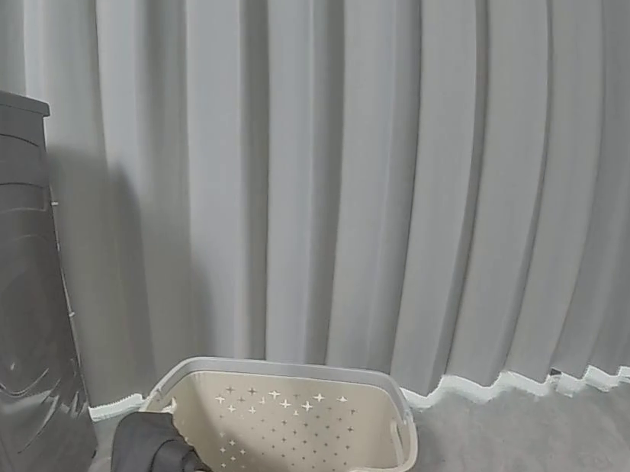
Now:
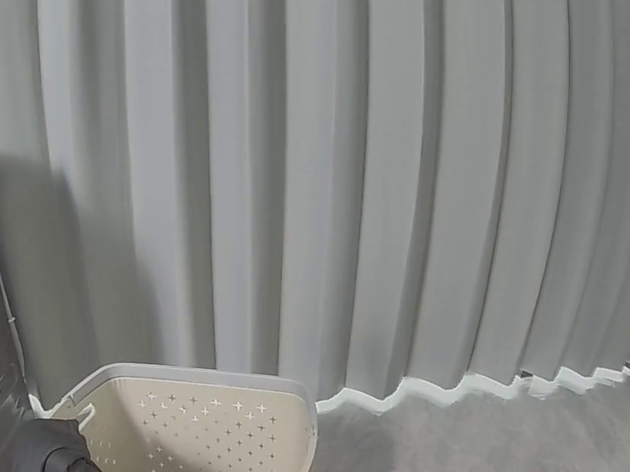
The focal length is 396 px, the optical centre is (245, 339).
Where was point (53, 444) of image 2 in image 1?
[161, 437]
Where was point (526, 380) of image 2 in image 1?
[555, 378]
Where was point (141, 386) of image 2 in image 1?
[221, 380]
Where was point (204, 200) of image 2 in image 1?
[262, 199]
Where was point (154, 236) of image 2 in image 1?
[212, 233]
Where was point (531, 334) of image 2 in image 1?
[564, 333]
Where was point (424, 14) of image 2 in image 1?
[474, 26]
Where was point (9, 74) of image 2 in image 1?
[67, 66]
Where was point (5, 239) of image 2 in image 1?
[61, 233]
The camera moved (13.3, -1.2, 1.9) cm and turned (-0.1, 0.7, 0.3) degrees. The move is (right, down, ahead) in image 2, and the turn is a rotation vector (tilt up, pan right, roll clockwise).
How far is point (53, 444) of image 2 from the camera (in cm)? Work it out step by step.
Same point in image 1: (161, 437)
Lens distortion: too large to triangulate
Estimated depth: about 46.9 cm
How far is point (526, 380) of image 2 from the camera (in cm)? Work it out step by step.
Same point in image 1: (555, 378)
Lens distortion: too large to triangulate
Estimated depth: about 122.0 cm
